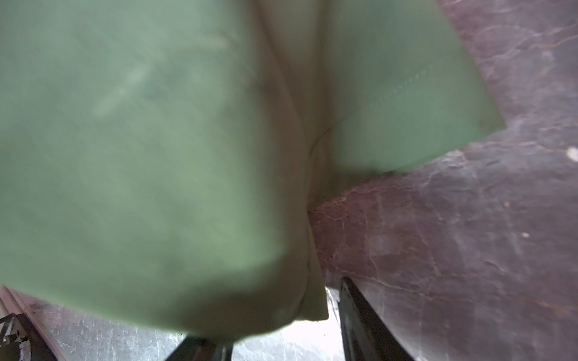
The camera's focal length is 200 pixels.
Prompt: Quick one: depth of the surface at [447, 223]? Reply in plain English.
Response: It's about 11.0 centimetres away.

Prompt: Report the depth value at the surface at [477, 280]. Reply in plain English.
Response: About 10.2 centimetres.

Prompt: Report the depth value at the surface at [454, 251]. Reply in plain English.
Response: I'd estimate 10.7 centimetres.

